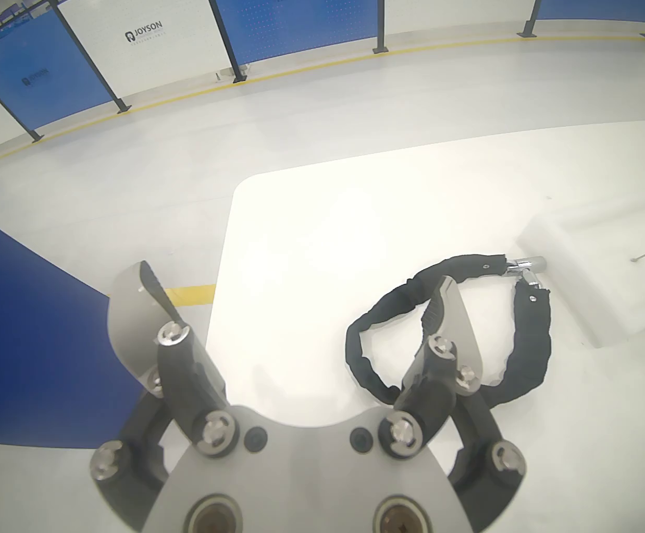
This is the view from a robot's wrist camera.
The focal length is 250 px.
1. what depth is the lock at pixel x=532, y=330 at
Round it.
It's roughly 26 cm from the lens.
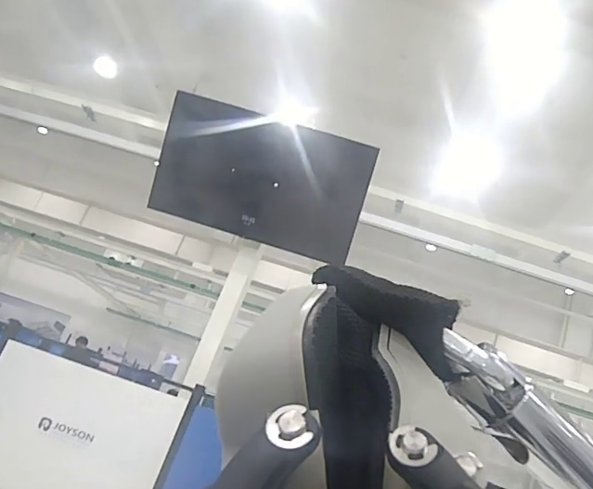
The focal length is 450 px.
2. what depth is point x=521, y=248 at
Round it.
It's roughly 455 cm from the lens.
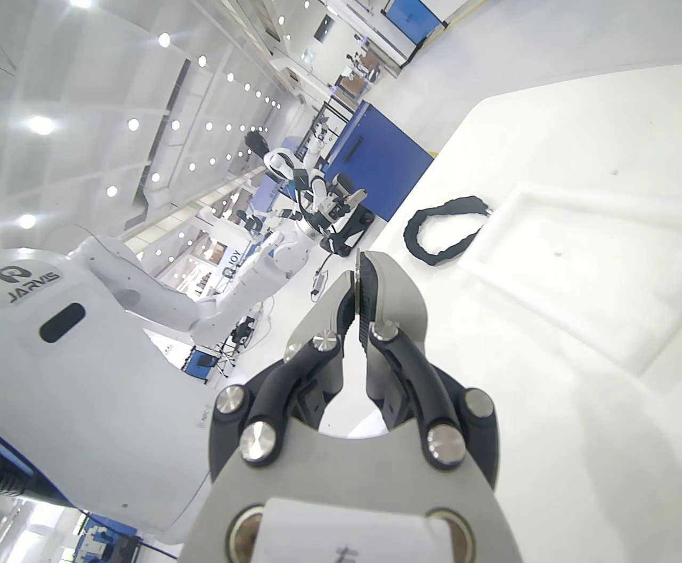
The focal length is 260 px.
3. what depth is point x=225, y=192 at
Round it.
It's roughly 583 cm from the lens.
